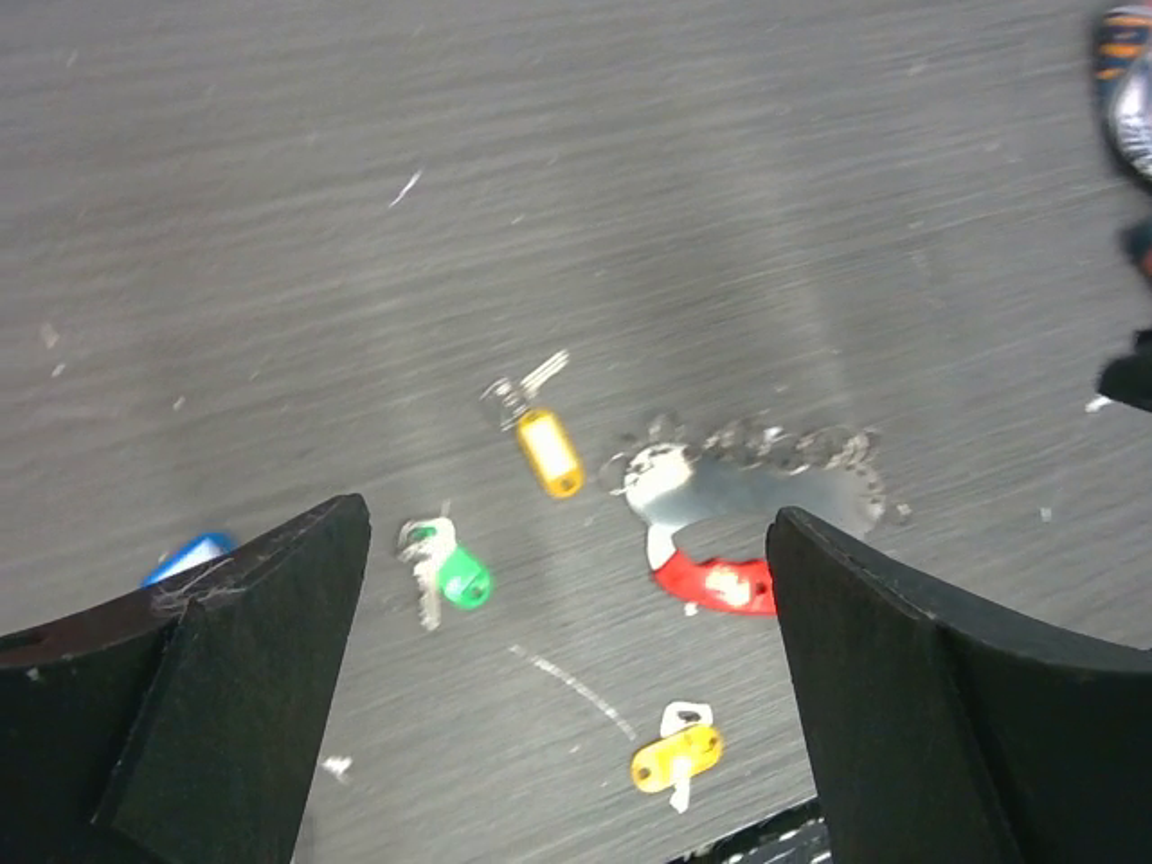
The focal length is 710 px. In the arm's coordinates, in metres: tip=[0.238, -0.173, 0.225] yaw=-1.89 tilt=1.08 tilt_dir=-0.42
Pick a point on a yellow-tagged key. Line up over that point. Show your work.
Yellow-tagged key: pixel (697, 746)
Where the gripper would land: (488, 545)
Gap right in the picture ≈ 0.109 m
Gap up in the picture ≈ -0.100 m
Picture right, in the arm's axes = (cos(yaw), sin(yaw)) = (cos(-1.89), sin(-1.89)) = (-0.314, -0.949)
Picture up, in the arm's axes = (-sin(yaw), cos(yaw)) = (0.949, -0.314)
Move = gap right × picture right + gap up × picture up = 0.109 × (-0.314, -0.949) + (-0.100) × (0.949, -0.314) = (-0.129, -0.072) m
Goal = tip + move = (0.238, -0.173) + (-0.129, -0.072) = (0.109, -0.245) m
Length of the move = √((-0.129)² + (-0.072)²) = 0.148 m
Lined up already (within 0.02 m)? 0.148 ≥ 0.02, so no
